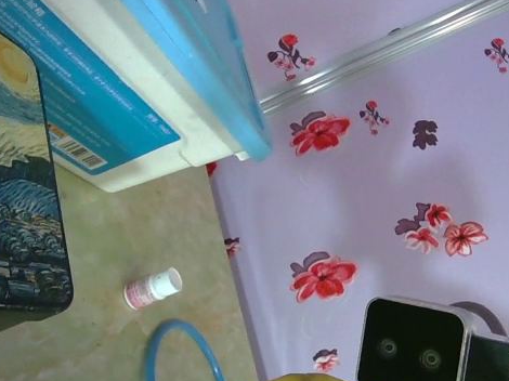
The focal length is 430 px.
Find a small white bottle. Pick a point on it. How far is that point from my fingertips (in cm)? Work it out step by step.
Where the fingertips would meet: at (304, 369), depth ≈ 9.5 cm
Small white bottle: at (154, 288), depth ≈ 41.4 cm
Ahead = object depth − fingertip depth = 41.4 − 9.5 = 31.9 cm
Right of the fingertips ≈ -14.3 cm
Down from the fingertips ≈ 2.1 cm
Distance = √(ahead² + right² + down²) = √(31.9² + (-14.3)² + 2.1²) = 35.0 cm
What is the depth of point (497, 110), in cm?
73.1
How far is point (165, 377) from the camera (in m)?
0.433
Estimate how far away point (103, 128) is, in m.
0.357
